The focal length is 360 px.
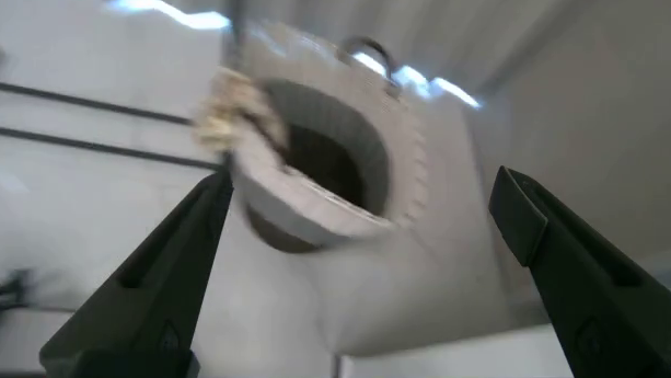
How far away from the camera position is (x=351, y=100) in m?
0.874

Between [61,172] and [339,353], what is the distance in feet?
2.883

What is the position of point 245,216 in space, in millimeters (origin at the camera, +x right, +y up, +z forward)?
(-256, -78, 1016)

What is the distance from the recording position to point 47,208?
879 mm

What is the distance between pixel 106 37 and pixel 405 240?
1186 mm

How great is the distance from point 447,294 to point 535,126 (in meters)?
0.644

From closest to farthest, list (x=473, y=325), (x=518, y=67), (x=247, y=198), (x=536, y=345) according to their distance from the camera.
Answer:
(x=536, y=345)
(x=247, y=198)
(x=473, y=325)
(x=518, y=67)

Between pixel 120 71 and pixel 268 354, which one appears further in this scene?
pixel 120 71

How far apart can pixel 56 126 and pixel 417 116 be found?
120.2 cm

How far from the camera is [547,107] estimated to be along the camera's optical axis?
3.839 feet

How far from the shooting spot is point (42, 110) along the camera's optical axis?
98.3cm

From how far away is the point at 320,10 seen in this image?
1.271 meters

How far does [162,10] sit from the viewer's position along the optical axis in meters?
1.270

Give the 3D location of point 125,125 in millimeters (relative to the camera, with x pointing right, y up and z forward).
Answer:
(-620, 187, 1037)

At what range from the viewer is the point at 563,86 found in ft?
3.733

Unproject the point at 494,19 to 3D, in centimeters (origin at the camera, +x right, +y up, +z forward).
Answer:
(56.6, 60.5, 124.4)

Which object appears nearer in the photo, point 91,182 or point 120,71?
point 91,182

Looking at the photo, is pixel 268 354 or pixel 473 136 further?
pixel 473 136

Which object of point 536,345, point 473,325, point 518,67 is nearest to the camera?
point 536,345

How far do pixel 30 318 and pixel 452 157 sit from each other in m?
1.328

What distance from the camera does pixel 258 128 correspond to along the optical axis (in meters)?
0.613

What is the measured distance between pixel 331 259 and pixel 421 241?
322 millimetres

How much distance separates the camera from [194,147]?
3.512 ft
